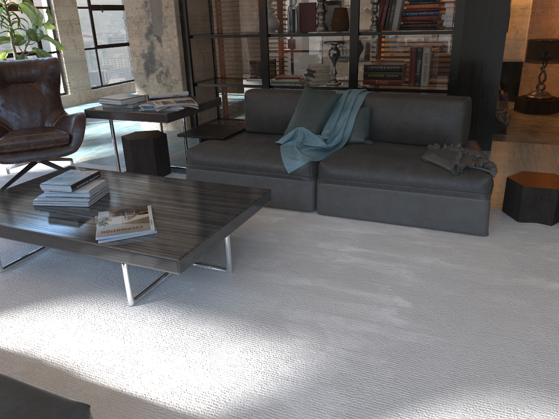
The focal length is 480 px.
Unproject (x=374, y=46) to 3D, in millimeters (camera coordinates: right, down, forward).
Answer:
(1008, -1724, 5121)

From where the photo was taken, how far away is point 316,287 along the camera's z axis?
2.31 m

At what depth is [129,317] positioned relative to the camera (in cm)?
212

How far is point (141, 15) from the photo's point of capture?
532 cm

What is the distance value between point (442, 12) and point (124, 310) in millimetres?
4202

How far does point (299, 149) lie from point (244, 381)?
5.96 feet

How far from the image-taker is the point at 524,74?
9018mm

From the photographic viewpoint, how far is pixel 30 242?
7.50ft

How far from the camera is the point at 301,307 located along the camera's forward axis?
2.15 metres

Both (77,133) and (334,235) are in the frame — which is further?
(77,133)

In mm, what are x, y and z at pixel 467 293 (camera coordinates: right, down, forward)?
(860, 384, 2220)

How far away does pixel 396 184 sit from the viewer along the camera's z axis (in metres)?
2.86

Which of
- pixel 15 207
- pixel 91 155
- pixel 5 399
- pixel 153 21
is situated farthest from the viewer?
pixel 153 21

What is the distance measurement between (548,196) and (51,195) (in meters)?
2.78

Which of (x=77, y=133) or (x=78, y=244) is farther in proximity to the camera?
(x=77, y=133)

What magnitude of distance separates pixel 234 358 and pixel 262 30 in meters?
3.88

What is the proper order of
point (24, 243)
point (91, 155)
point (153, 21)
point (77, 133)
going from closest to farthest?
point (24, 243), point (77, 133), point (91, 155), point (153, 21)

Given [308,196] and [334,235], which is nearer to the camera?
[334,235]

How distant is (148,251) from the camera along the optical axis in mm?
2024

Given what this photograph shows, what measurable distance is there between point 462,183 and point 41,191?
2405 millimetres

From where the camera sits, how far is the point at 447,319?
6.67 feet

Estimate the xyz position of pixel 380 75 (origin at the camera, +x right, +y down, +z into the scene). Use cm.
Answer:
(101, -135, 487)

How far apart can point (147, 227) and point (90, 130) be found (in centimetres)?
415
